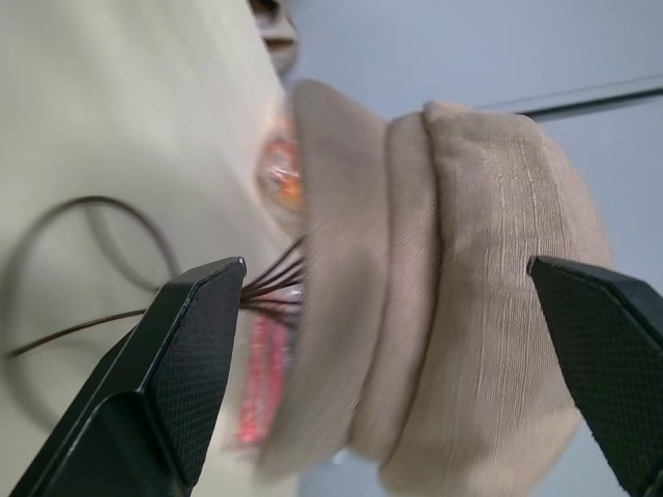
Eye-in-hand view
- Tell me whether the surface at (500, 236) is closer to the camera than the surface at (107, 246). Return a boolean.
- true
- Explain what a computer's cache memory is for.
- Cache memory keeps frequently used data close to the processor so it can be reached quickly.
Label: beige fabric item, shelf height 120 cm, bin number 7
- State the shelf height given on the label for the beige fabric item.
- The shelf height given is 120 cm.
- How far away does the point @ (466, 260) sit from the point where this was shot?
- about 5.6 inches
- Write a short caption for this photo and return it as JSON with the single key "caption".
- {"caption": "A beige fabric item between two black gripper fingers, with thin dark wires on a pale surface"}
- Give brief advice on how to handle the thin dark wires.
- Lift gently, avoid bending or snagging
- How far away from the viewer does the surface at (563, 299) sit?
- about 3.6 inches
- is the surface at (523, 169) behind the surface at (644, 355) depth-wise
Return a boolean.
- true
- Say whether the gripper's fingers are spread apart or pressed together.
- The gripper's fingers are spread apart.
